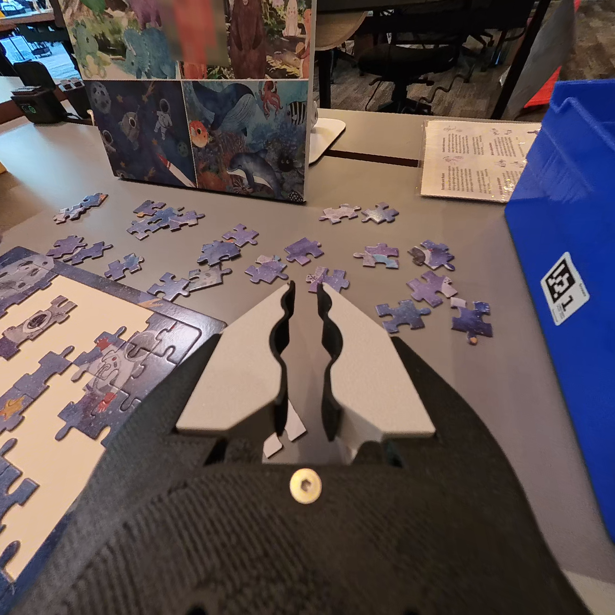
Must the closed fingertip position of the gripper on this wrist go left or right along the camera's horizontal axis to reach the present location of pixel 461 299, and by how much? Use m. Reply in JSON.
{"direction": "right", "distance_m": 0.123}

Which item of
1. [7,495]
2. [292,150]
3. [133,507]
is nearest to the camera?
[133,507]

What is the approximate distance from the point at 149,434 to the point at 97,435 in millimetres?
153

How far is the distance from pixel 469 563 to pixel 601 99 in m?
0.313

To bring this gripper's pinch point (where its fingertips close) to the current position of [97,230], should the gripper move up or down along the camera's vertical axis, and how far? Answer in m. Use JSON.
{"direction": "up", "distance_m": 0.078}

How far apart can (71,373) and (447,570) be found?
254mm

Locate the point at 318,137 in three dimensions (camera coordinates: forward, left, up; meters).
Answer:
(0.402, -0.017, 0.264)

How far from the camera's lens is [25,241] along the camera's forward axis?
0.306 m

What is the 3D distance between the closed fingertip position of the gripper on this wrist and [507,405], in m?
0.144

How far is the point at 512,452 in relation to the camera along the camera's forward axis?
145 millimetres

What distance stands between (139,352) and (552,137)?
35.6 cm

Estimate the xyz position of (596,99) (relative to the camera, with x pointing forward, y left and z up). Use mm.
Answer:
(192, -216, 155)

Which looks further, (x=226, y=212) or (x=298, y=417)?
(x=226, y=212)

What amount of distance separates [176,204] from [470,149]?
0.397m

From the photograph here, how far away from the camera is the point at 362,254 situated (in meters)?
0.247

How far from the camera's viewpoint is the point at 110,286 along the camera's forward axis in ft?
0.811

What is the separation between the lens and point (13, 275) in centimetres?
27.0

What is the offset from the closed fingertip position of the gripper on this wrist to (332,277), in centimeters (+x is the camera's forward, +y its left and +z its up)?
(8.0, -2.2, 1.2)

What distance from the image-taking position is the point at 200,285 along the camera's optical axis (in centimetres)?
23.9

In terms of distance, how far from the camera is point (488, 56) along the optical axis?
9.392 feet

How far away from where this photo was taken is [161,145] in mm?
329

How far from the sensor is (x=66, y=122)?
0.564 meters

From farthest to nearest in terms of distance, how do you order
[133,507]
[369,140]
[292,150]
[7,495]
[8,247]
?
[369,140], [8,247], [292,150], [7,495], [133,507]

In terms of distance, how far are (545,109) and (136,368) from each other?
3.038 metres

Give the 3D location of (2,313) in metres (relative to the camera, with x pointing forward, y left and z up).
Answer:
(0.239, 0.282, -0.006)

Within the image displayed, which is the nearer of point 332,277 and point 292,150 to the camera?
point 332,277

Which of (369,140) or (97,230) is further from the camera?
(369,140)
